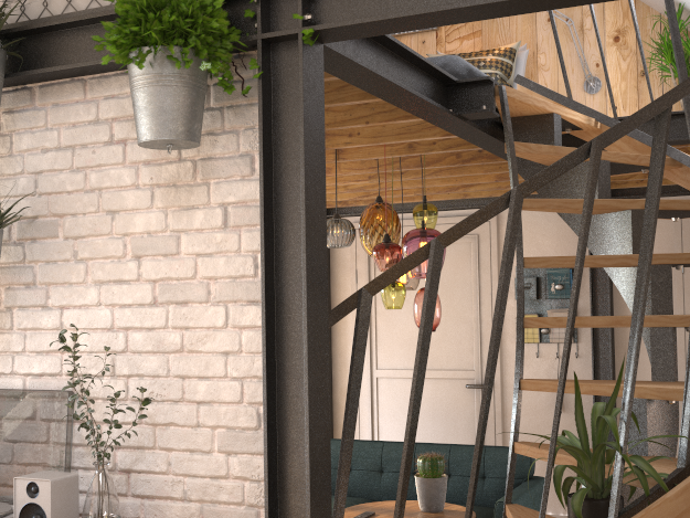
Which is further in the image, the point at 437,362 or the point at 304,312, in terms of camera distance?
the point at 437,362

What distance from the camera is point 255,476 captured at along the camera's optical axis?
8.97 ft

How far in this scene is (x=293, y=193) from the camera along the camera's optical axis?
2.67m

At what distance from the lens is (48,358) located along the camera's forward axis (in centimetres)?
306

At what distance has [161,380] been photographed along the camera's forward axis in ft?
9.44

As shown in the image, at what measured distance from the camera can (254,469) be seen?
2.74 meters

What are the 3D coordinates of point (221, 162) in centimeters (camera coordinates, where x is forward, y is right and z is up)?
(282, -36, 28)

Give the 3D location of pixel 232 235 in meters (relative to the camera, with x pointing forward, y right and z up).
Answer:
(2.79, -0.32, 0.07)

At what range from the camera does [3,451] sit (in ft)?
10.1

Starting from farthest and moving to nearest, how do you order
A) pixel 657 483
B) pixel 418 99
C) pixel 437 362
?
pixel 437 362
pixel 418 99
pixel 657 483

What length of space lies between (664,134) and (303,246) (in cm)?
106

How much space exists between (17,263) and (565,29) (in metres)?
5.11

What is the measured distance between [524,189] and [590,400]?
183 inches

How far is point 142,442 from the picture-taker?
2.90 meters

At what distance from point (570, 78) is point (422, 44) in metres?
1.19

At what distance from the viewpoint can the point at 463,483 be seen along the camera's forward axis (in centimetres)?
585

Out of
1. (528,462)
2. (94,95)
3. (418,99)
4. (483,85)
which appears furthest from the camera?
(528,462)

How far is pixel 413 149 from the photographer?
4.90 m

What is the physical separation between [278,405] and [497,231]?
4.88 meters

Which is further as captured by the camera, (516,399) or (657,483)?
(516,399)

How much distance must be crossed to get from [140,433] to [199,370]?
282mm

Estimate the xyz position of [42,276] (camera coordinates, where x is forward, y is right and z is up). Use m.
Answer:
(3.08, -0.96, -0.06)

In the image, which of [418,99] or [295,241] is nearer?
[295,241]
